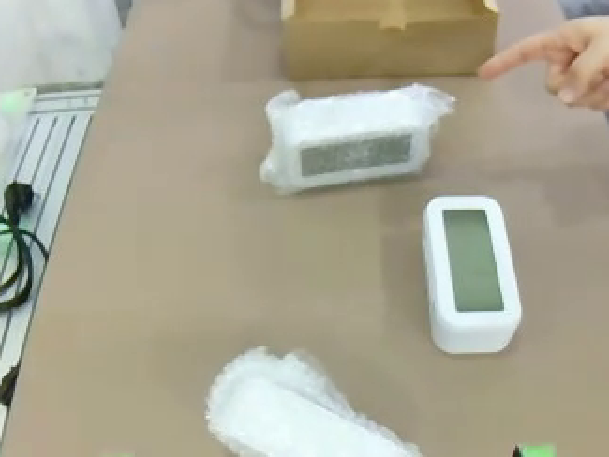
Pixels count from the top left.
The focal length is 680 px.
(1) For this image, determine the depth of the spot at (10, 197). Answer in a sentence.
Solution: The spot at (10, 197) is at a depth of 85.7 centimeters.
(2) What's the depth of the spot at (435, 30) in this frame? Answer in a sentence.
Solution: In this image, the depth of the spot at (435, 30) is roughly 73.8 centimeters.
(3) What's the spatial distance between the spot at (10, 197) and the spot at (214, 298)? Answer in a sentence.
Solution: From the spot at (10, 197) to the spot at (214, 298) it is 41.1 centimeters.
(4) Along the viewing direction, how far away is the spot at (416, 433)? Answer in a sentence.
Solution: The depth of the spot at (416, 433) is 51.8 centimeters.
(5) Which one's further back, the spot at (79, 255) or the spot at (476, 315)? Answer in a sentence.
Solution: Between the spot at (79, 255) and the spot at (476, 315), the object deeper in the scene is the spot at (79, 255).
(6) I want to know how far the spot at (214, 298) is from the camera. Answer in a sentence.
Solution: The distance from the camera to the spot at (214, 298) comes out to 61.2 centimeters.
